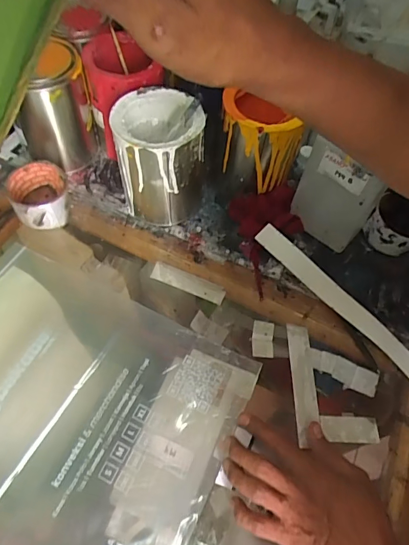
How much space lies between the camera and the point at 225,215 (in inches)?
21.87

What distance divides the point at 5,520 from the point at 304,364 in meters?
0.344

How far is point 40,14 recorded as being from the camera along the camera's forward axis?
0.269m

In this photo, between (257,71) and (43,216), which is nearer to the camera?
(257,71)

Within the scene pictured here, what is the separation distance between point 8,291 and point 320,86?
1.402ft

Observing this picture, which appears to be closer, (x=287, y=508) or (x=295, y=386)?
(x=287, y=508)

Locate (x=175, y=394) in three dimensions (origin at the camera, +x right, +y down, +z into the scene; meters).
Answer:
(-0.033, 0.137, 0.450)

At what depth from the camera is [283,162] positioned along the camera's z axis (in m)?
0.536

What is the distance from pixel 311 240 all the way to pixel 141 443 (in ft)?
1.123

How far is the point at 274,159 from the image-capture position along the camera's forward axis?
1.682 ft

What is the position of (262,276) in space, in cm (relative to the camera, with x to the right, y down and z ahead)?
(7.6, 0.6, 53.1)

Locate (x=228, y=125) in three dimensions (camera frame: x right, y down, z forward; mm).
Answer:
(30, -180, 493)

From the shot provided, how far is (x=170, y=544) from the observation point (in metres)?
0.379

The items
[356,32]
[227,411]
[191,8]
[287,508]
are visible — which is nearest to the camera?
[191,8]

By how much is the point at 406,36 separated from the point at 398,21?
21 mm

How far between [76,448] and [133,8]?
0.394 meters

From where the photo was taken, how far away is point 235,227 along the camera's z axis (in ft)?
1.825

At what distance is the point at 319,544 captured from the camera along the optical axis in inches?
13.92

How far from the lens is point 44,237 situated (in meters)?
0.605

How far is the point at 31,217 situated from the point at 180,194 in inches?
7.71

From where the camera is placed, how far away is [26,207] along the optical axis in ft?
1.687

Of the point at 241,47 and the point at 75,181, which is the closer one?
the point at 241,47

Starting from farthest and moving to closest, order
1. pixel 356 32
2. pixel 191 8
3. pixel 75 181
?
pixel 75 181 → pixel 356 32 → pixel 191 8
